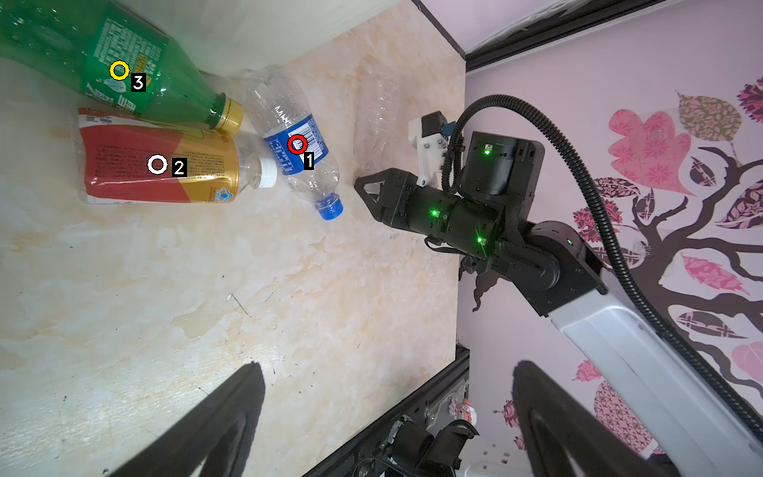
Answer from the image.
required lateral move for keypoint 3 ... Left.
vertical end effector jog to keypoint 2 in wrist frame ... Up: 4.1 centimeters.
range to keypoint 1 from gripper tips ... 23.6 centimeters.
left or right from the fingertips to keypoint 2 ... Left.
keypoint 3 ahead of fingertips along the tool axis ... 13.5 centimeters.
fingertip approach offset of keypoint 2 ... 12.5 centimeters.
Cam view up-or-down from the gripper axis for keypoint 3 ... Up.
